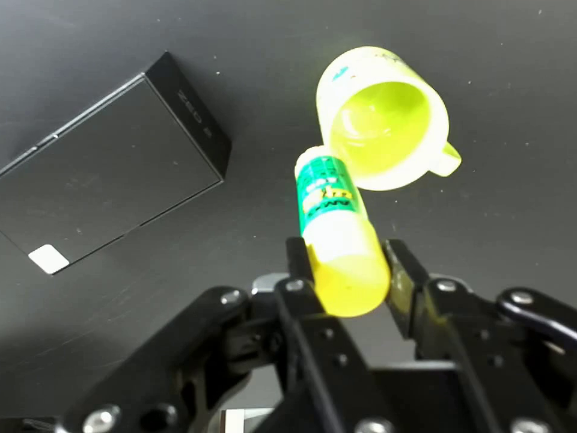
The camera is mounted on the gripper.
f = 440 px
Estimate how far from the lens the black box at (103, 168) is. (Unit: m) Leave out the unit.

0.349

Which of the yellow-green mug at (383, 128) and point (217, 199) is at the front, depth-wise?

yellow-green mug at (383, 128)

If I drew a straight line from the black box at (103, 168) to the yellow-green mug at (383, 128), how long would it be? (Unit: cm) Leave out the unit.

24.0

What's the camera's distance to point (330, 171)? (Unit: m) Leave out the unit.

0.209

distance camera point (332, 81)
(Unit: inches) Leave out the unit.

13.7

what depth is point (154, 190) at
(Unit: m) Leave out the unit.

0.361

